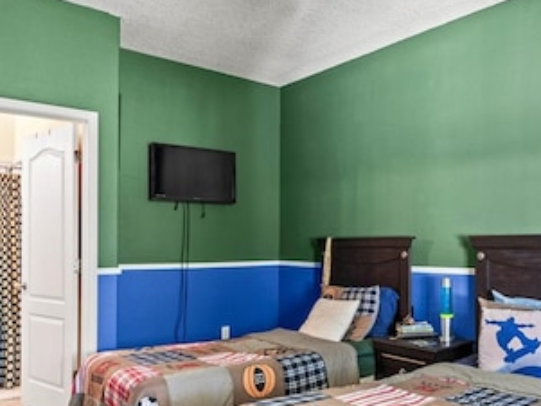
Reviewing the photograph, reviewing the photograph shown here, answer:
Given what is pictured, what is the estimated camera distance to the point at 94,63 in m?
4.22

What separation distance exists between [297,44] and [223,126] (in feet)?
3.77

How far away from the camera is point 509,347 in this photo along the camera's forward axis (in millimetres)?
2860

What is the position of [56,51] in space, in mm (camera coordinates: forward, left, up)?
(4085, 1342, 966)

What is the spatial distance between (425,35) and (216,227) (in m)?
2.42

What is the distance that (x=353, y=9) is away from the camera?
387cm

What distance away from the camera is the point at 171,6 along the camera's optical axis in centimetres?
403

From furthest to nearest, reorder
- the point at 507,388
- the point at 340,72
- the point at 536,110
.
the point at 340,72
the point at 536,110
the point at 507,388

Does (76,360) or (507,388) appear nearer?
(507,388)

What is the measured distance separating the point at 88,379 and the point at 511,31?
3.29 meters

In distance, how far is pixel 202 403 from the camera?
2.95 metres

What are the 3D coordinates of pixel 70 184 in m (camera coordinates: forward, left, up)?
(4.25, 1.33, 0.11)

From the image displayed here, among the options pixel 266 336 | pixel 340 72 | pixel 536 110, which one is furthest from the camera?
pixel 340 72

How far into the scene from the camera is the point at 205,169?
5.16 metres

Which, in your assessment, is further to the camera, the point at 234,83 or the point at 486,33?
the point at 234,83

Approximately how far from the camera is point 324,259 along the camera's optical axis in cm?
492

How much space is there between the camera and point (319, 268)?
5.09m

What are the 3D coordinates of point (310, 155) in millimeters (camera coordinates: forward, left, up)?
(5257, -382, 425)

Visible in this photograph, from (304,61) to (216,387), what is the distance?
298cm

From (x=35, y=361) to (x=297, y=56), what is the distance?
10.2ft

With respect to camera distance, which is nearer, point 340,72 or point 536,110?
point 536,110

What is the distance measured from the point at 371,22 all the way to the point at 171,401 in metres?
2.80

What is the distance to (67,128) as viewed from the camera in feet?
14.2
